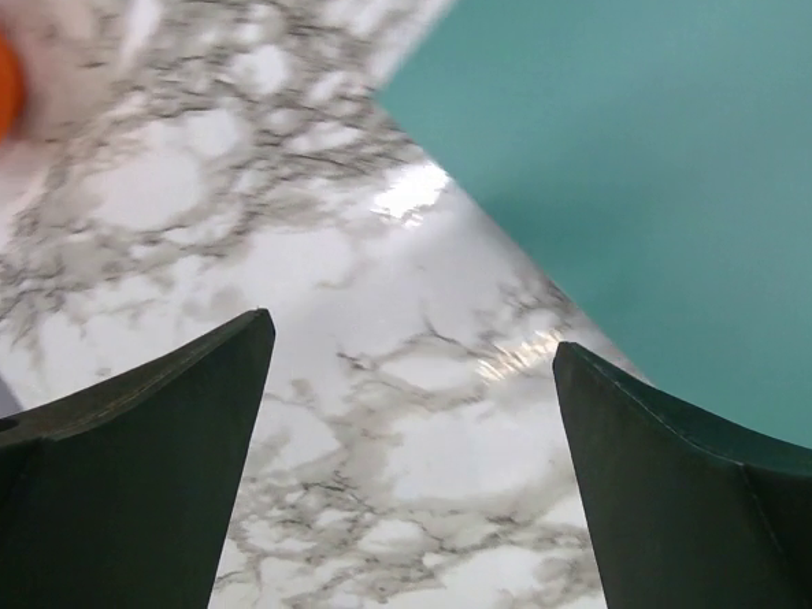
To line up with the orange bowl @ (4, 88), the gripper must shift left.
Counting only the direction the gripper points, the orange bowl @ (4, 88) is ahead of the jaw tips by 16.5 centimeters.
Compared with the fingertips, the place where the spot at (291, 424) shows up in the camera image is lower.
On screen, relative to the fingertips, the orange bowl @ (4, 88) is higher.
